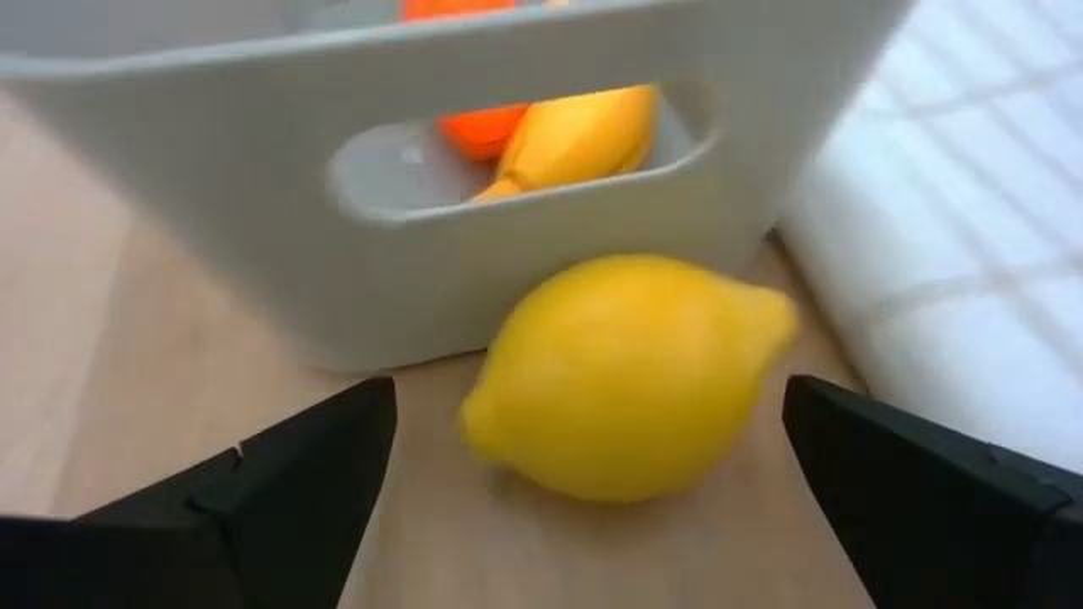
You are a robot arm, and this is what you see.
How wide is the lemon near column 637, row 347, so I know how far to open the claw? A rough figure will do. About 4 centimetres.
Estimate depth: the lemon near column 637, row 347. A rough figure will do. About 8 centimetres.
